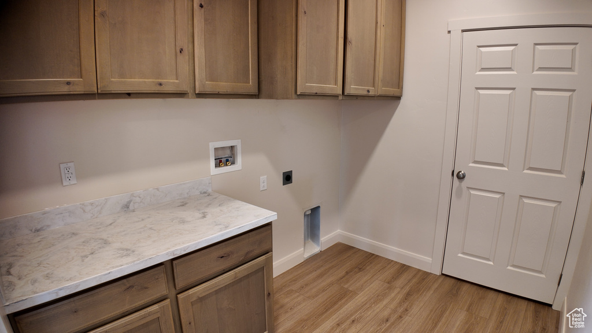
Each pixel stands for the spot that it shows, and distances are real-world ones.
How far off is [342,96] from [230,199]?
1012mm

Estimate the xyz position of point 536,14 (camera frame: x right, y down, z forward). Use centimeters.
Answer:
(158, -99, 215)

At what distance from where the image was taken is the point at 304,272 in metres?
2.85

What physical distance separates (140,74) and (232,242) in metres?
0.88

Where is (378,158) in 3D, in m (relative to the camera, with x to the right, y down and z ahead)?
(0.76, -0.08, 3.02)

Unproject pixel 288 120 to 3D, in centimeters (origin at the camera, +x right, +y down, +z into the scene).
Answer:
(-6, -37, 265)

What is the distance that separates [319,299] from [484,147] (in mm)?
1687

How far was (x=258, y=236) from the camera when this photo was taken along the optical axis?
1.72 meters

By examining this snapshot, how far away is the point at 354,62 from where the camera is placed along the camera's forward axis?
2.23 meters

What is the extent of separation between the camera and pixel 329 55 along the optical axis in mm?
2057

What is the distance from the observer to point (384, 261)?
307 centimetres

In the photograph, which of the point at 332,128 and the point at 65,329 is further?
the point at 332,128

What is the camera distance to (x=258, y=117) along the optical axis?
2.41 m

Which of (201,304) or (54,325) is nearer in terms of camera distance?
(54,325)

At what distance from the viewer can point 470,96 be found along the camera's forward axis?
2.46 m

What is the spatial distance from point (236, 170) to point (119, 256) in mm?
1113

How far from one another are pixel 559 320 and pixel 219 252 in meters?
2.34

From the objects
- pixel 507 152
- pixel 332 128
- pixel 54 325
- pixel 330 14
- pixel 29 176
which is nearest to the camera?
pixel 54 325

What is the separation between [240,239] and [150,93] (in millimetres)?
811

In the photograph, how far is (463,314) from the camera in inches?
91.2

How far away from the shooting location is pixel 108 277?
1186mm

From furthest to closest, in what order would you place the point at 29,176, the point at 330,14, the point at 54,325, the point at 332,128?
the point at 332,128
the point at 330,14
the point at 29,176
the point at 54,325

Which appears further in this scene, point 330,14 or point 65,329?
point 330,14
